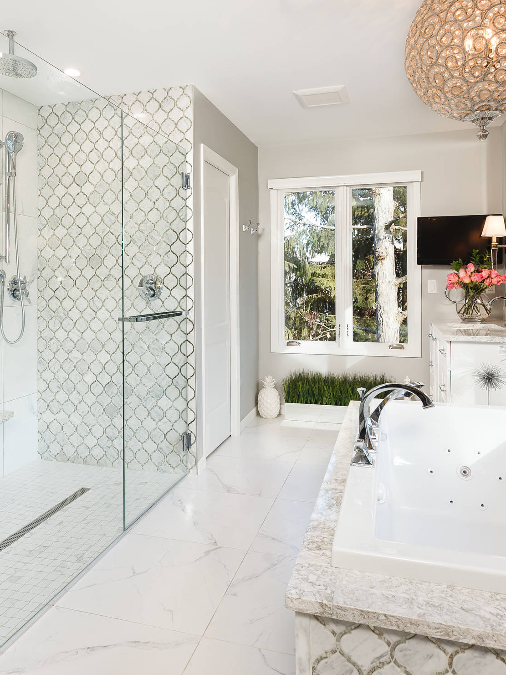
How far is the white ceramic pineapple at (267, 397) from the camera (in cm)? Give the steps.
Opposite edges: (269, 375), (269, 418)
Physical size: about 37.5 cm
Size in pixels = 418 - 375 = 43 px
Focal length: about 520 px
Distance = focal length * physical size / size in pixels = 520 * 37.5 / 43 = 453.5 cm
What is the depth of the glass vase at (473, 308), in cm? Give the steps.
Opposite edges: (455, 308), (490, 308)
Physical size: about 24.1 cm
Size in pixels = 490 - 455 = 35 px
Distance = focal length * physical size / size in pixels = 520 * 24.1 / 35 = 358.1 cm
